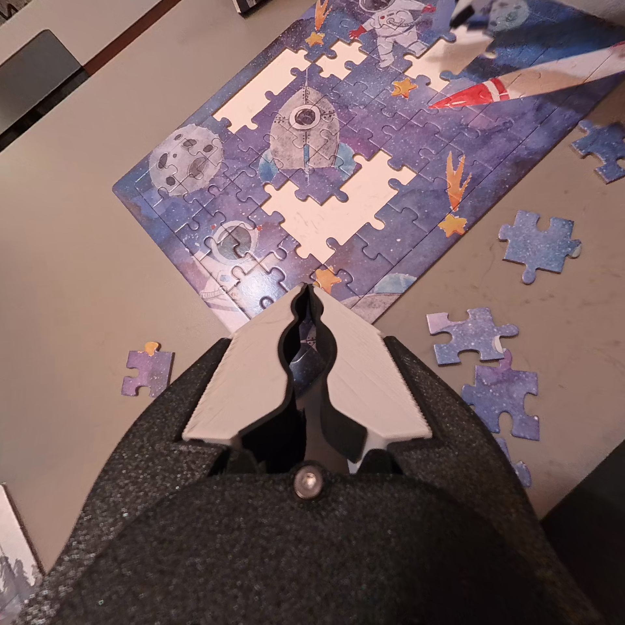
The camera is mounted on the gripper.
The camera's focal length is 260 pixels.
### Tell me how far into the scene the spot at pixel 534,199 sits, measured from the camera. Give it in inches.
It's 5.8 inches away.

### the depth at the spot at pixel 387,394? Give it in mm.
Estimated at 74 millimetres.

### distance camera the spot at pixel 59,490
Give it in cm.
That's 15.5 centimetres.

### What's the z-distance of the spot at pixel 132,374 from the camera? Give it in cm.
Somewhere near 16.6 centimetres.

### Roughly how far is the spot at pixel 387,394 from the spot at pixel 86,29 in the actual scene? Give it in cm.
Around 43.8 centimetres, point to point.

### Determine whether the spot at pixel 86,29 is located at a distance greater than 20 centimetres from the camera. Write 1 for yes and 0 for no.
1

